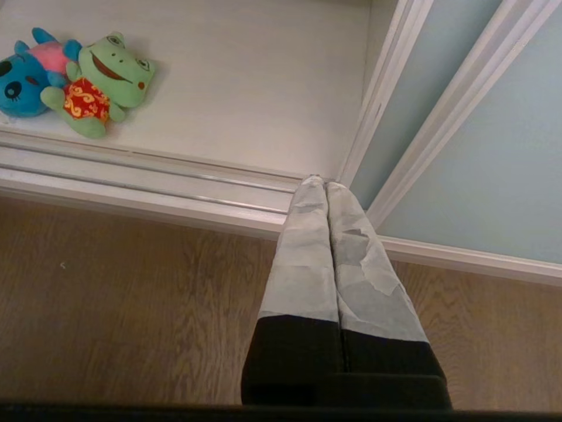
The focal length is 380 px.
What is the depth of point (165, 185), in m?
0.712
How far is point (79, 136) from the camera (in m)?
0.723
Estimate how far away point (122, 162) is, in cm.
72.1
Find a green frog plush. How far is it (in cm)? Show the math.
Pixel: (110, 77)
Edges: (67, 122), (131, 54)
Size in the image = √((131 − 67)² + (122 − 54)²) = 93 px
Real size ≈ 17.2 cm
Depth = focal length × real size / size in the image = 380 × 17.2 / 93 = 70.3 cm
